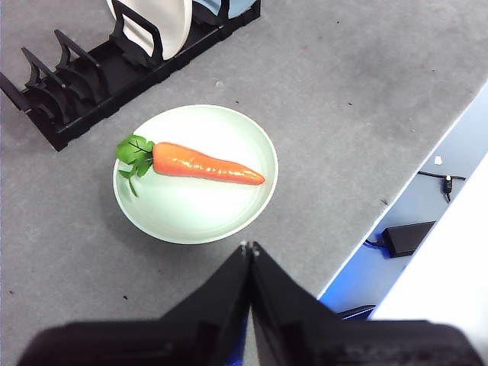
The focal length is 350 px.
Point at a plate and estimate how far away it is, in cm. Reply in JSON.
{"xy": [181, 210], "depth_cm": 42.4}
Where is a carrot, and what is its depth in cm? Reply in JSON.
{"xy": [173, 159], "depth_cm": 42.9}
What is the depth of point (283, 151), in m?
0.470
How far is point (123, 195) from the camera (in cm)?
41.2
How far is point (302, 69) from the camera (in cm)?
54.7
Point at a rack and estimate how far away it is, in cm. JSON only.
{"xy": [66, 101], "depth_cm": 45.5}
